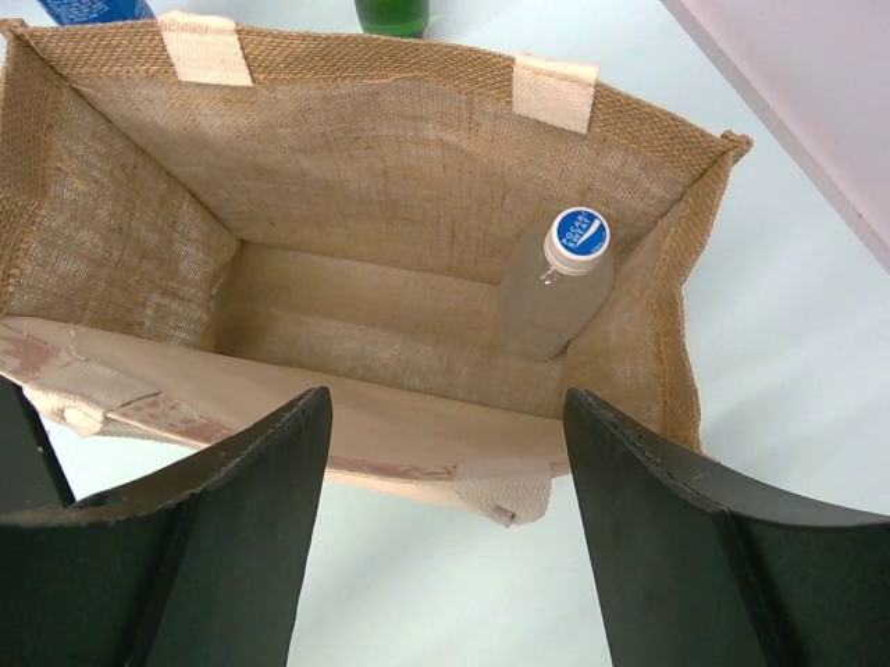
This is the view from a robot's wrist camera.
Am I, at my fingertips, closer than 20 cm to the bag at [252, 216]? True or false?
false
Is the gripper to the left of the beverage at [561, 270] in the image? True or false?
true
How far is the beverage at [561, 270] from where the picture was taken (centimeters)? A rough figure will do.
29 cm
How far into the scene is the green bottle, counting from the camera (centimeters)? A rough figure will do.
48 cm
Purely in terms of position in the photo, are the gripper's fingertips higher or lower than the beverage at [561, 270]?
lower
